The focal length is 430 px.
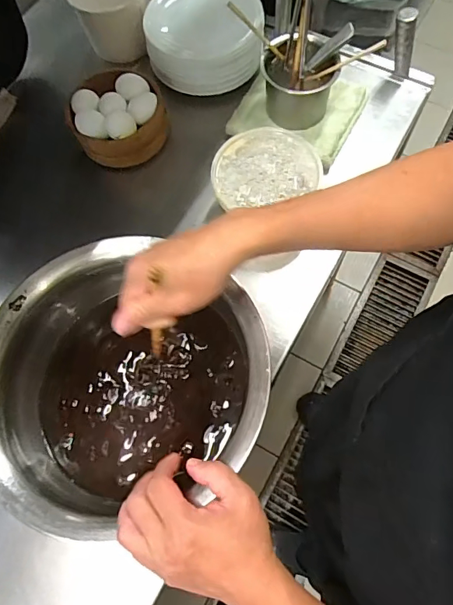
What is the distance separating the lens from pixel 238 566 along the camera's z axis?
1.179ft

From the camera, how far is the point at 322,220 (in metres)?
0.369

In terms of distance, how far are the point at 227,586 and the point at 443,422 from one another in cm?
22.2

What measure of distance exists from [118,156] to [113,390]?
1.174 feet

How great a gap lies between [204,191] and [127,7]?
0.304 m

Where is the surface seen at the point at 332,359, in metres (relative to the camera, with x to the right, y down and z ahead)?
(0.349, 0.186, 1.412)

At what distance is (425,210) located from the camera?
1.171ft

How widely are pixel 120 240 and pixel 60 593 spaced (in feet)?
1.344

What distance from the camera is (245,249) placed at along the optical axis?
372 millimetres

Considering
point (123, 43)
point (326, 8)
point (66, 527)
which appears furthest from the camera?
point (326, 8)

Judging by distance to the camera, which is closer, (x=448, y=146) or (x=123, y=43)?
(x=448, y=146)

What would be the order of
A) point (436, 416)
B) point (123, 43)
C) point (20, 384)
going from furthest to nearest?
point (123, 43)
point (20, 384)
point (436, 416)

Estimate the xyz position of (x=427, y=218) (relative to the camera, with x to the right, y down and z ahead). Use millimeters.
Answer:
(172, -72, 360)

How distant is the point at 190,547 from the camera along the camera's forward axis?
0.356 meters

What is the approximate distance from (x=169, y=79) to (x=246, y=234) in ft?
1.548

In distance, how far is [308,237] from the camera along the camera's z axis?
0.380m

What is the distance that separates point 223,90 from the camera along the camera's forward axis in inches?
27.80

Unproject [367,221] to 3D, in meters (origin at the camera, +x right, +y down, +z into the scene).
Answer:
(0.123, -0.071, 0.369)

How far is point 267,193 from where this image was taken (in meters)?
0.565

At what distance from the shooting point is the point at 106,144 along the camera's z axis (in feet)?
2.124

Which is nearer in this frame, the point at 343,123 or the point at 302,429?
the point at 343,123

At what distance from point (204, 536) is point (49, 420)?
283 mm

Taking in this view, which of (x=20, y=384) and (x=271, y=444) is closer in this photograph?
(x=20, y=384)
